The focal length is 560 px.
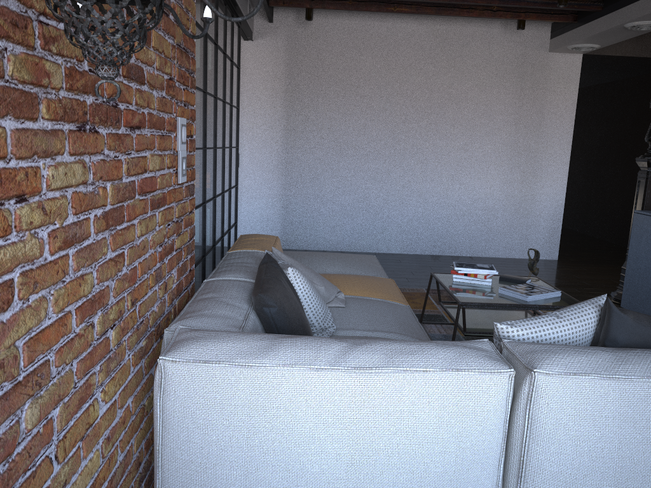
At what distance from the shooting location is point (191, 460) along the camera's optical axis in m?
1.59

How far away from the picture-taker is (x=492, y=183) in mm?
6714

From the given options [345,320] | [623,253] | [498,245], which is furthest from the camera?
[623,253]

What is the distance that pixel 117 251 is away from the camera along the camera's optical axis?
5.17ft

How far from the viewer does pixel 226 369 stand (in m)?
1.58

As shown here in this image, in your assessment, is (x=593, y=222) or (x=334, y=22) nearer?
(x=334, y=22)

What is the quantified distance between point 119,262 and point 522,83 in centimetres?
602

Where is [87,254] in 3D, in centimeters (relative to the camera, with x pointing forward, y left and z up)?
(134, 57, -2)

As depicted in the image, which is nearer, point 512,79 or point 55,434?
point 55,434

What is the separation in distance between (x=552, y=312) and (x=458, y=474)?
70 cm

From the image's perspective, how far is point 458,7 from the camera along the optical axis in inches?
225

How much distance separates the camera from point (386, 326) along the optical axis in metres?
2.71

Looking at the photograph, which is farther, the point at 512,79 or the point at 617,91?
the point at 617,91

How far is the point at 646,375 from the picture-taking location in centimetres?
164

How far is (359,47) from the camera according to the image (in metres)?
6.40

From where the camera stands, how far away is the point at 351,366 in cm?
161

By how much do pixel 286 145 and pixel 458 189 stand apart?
6.89 feet

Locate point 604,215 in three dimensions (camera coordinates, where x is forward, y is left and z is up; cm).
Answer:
(873, -432, 49)

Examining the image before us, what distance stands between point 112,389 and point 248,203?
521 centimetres

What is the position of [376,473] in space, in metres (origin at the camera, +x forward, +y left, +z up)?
(1.59, -0.14, -0.64)

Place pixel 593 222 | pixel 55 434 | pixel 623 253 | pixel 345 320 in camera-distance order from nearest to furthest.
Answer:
pixel 55 434 → pixel 345 320 → pixel 623 253 → pixel 593 222

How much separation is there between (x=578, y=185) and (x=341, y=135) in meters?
5.14

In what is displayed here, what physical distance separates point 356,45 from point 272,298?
4984 mm
